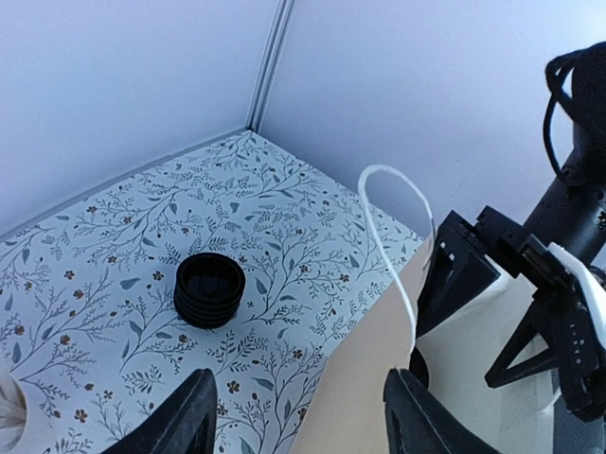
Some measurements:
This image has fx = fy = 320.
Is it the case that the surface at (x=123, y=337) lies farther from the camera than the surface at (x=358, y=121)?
No.
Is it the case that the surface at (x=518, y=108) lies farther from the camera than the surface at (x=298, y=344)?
Yes.
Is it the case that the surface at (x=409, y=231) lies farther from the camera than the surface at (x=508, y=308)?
Yes.
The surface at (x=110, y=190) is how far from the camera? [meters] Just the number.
0.543
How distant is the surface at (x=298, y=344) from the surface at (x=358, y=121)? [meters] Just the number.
0.544
